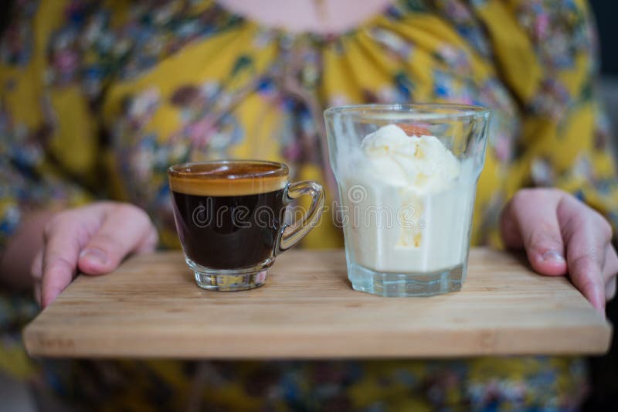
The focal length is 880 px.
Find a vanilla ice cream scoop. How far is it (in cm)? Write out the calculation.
Location: (410, 160)
Edge pixels: (361, 143), (456, 177)
Apparent span = sqrt((456 - 361)**2 + (177 - 143)**2) = 101 px
True span ~ 4.9 cm
Depth = focal length * true span / apparent span = 880 * 4.9 / 101 = 42.7 cm
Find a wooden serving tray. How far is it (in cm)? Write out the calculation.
Location: (311, 314)
Edge pixels: (24, 332), (608, 323)
Apparent span = sqrt((608 - 24)**2 + (332 - 323)**2) = 584 px
True span ~ 27.7 cm
Depth = focal length * true span / apparent span = 880 * 27.7 / 584 = 41.7 cm
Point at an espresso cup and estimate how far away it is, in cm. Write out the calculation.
Location: (237, 219)
Edge pixels: (178, 234), (324, 195)
Apparent span = sqrt((324 - 178)**2 + (234 - 195)**2) = 151 px
True span ~ 7.7 cm
Depth = focal length * true span / apparent span = 880 * 7.7 / 151 = 44.9 cm
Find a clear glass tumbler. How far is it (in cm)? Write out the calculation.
Location: (406, 193)
Edge pixels: (406, 295), (408, 105)
Apparent span = sqrt((408 - 406)**2 + (295 - 105)**2) = 190 px
True span ~ 9.5 cm
Depth = focal length * true span / apparent span = 880 * 9.5 / 190 = 44.0 cm
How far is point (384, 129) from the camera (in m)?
0.43
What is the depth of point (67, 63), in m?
0.65
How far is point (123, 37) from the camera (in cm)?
64.6
